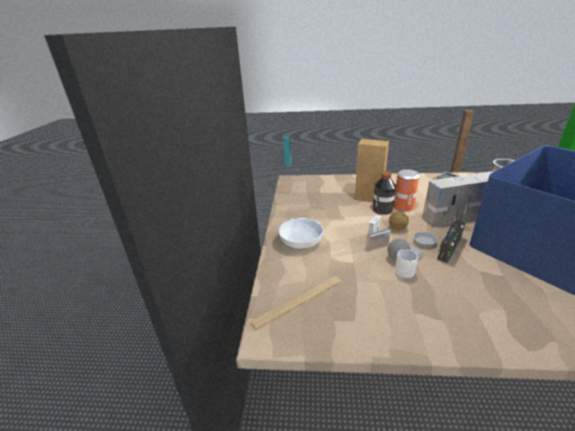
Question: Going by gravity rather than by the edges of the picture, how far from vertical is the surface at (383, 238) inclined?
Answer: 1 degree.

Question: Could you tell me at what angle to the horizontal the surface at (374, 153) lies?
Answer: 90 degrees.

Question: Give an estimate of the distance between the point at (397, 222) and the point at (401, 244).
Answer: 13.2 cm.

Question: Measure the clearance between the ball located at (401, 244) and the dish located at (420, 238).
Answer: 5.6 cm.

